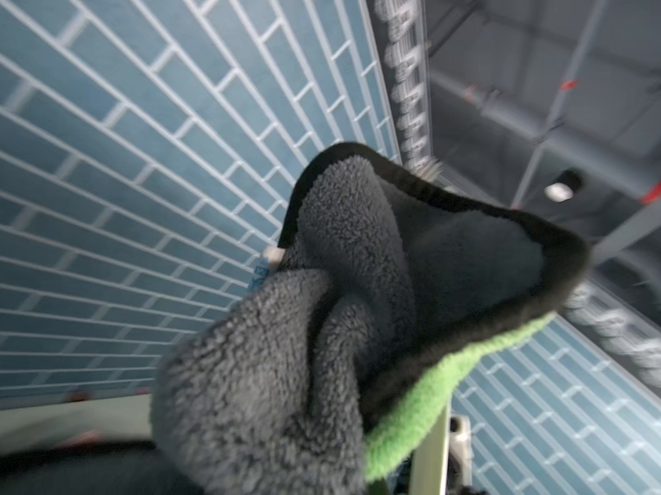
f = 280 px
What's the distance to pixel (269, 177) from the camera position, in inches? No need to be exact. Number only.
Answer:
21
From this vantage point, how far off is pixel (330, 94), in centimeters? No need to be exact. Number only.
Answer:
49
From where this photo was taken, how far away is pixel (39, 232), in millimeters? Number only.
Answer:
349
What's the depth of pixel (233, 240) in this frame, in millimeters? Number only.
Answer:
558
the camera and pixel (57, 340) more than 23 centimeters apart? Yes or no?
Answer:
yes
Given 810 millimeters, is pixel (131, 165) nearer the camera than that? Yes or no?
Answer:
yes
